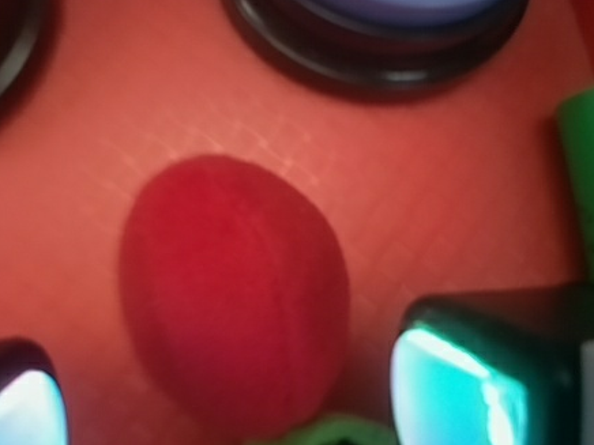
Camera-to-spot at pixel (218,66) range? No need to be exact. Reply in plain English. The depth is 117 mm.
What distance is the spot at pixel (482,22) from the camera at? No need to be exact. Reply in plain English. About 108 mm.
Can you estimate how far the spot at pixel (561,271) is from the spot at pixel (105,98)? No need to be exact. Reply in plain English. Close to 129 mm.
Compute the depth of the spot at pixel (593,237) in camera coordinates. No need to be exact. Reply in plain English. 114 mm, roughly.
